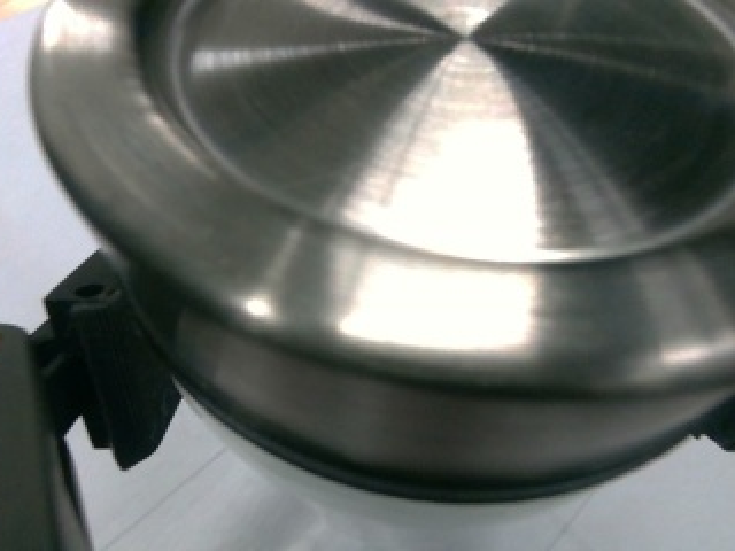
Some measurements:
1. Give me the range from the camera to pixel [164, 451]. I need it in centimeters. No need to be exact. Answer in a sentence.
Pixel [164, 451] lies at roughly 16cm from the camera.
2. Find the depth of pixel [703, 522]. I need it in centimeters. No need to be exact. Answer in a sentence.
Pixel [703, 522] is at a depth of 15cm.
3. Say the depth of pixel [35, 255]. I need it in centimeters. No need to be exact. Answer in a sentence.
The z-distance from the camera to pixel [35, 255] is 21cm.
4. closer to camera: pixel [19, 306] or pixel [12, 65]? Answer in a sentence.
Between pixel [19, 306] and pixel [12, 65], the one closer to the camera is pixel [19, 306].
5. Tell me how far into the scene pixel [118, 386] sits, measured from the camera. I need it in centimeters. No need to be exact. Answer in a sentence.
Pixel [118, 386] appears at a camera distance of 8cm.
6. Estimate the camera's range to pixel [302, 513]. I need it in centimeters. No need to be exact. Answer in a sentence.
The distance between the lens and pixel [302, 513] is 15cm.
